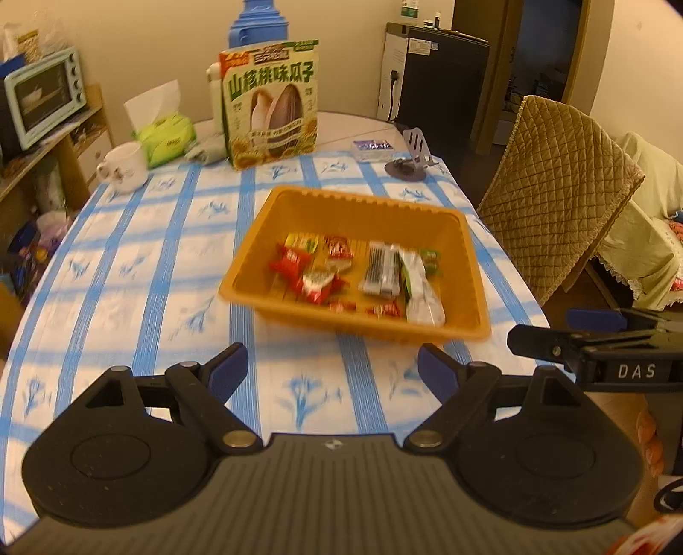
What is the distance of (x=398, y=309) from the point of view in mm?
364

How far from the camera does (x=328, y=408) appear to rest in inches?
11.49

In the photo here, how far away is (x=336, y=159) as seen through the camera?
0.65m

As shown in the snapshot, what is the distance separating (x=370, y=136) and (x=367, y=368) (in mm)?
614

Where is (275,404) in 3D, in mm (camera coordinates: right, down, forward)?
(-56, 133, 292)

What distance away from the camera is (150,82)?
0.99 metres

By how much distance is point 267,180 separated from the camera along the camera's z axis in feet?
1.90

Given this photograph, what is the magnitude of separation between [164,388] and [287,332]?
269mm

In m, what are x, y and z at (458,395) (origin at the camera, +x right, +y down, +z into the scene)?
(0.034, 0.033, 0.076)

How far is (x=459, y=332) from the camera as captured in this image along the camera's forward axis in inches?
11.18

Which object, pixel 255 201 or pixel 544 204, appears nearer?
pixel 255 201

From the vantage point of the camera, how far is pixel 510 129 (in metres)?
2.65

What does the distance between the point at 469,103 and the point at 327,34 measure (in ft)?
1.95

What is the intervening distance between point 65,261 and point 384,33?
127.9 cm

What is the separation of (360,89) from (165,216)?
3.375 ft

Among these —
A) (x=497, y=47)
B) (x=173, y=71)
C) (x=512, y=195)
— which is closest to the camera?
(x=512, y=195)

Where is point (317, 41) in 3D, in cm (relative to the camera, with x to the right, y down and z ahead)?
(-2.9, -42.7, 48.4)

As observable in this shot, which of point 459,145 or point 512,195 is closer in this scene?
point 512,195

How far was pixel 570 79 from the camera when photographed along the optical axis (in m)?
1.28

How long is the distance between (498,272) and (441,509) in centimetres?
46.0

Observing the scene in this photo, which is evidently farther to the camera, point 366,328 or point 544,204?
point 544,204

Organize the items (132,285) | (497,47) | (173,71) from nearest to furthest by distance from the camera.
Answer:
(132,285), (173,71), (497,47)

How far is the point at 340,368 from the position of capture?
12.76 inches
